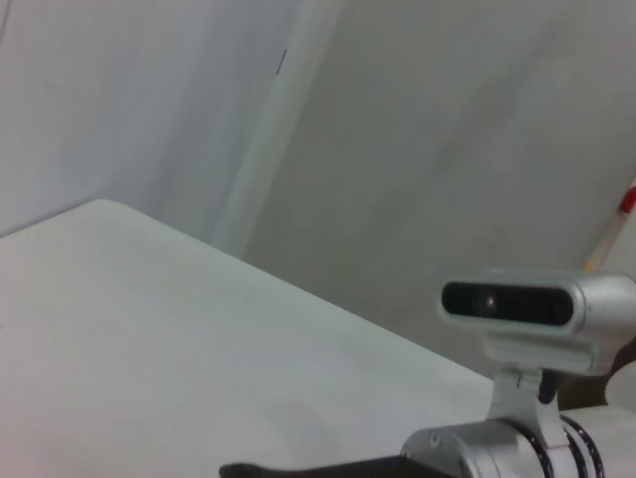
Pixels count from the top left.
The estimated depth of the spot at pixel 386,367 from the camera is 699mm.
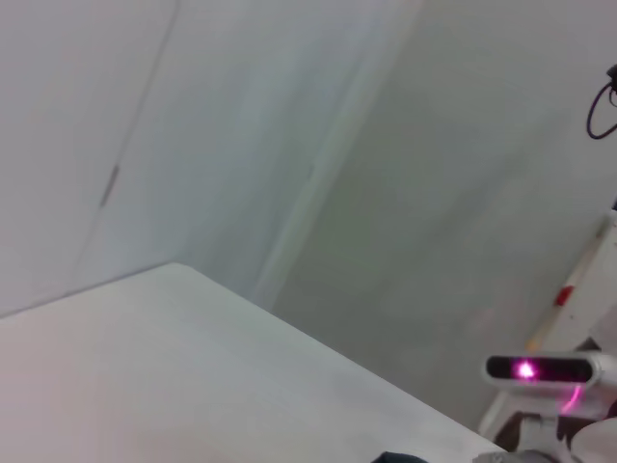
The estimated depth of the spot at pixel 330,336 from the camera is 1600mm.
